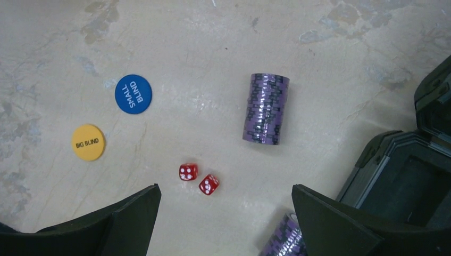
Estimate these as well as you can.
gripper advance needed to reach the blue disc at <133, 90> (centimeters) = 16.0
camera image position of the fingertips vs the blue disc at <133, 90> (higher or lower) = lower
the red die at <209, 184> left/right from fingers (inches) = left: 0.8
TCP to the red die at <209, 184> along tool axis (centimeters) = 6.9
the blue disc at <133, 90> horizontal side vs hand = left
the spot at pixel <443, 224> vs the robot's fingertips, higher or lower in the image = lower
